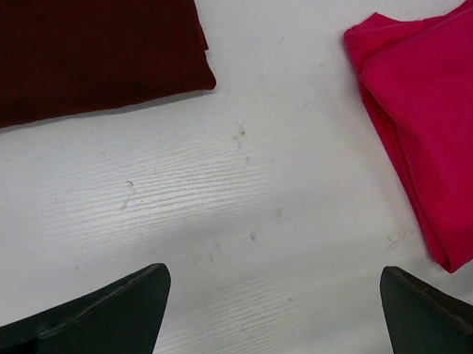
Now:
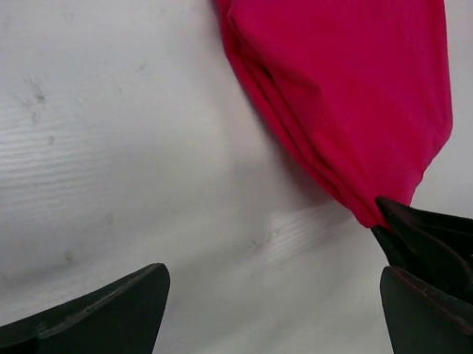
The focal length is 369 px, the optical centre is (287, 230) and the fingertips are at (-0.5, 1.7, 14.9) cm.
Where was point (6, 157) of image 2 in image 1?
[222, 171]
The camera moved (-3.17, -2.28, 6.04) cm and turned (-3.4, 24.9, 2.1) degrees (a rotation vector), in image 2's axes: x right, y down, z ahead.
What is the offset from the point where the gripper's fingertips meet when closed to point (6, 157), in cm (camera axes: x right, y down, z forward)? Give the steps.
In image 1: (222, 171)
Lens distortion: too large to triangulate
Estimated depth ≈ 18.1 cm
Right of the camera ≈ -14.0 cm
Down from the camera ≈ -3.7 cm
From the fingertips = (right, down, depth) - fingertips = (-14.0, -3.7, 18.1) - (-0.5, 1.7, 14.9) = (-13.5, -5.4, 3.2) cm
Is that point where the fingertips would close? no
